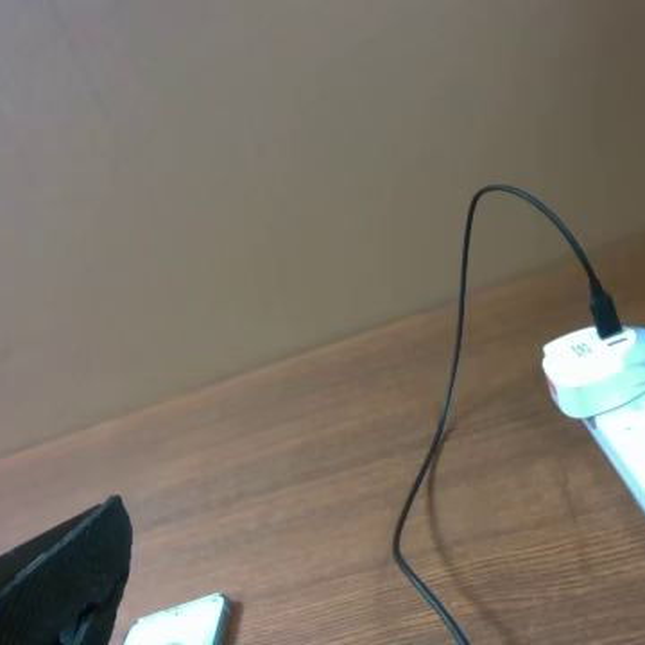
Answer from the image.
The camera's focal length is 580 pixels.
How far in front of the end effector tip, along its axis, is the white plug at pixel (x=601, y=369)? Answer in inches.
8.9 inches
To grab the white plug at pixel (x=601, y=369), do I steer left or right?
Right
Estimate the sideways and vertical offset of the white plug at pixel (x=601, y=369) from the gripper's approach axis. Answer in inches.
4.3 inches right and 3.8 inches down
